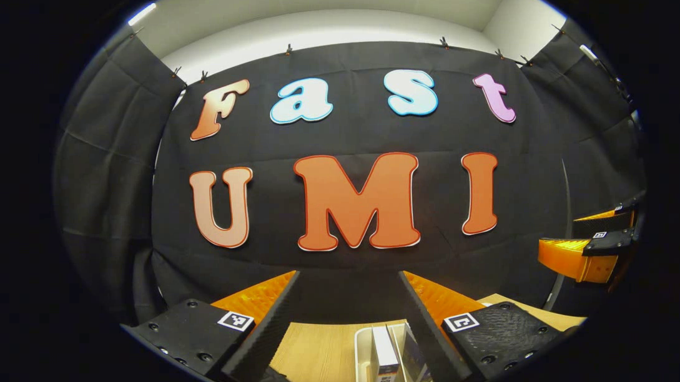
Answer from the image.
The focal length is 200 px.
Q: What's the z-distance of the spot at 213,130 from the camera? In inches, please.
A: about 26.7 inches
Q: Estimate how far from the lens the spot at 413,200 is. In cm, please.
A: about 59.6 centimetres
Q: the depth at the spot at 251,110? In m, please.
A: about 0.670 metres
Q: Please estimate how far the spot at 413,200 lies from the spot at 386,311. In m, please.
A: about 0.490 metres
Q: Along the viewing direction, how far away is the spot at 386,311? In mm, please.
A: about 618 millimetres
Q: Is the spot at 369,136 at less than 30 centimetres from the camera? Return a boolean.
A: false
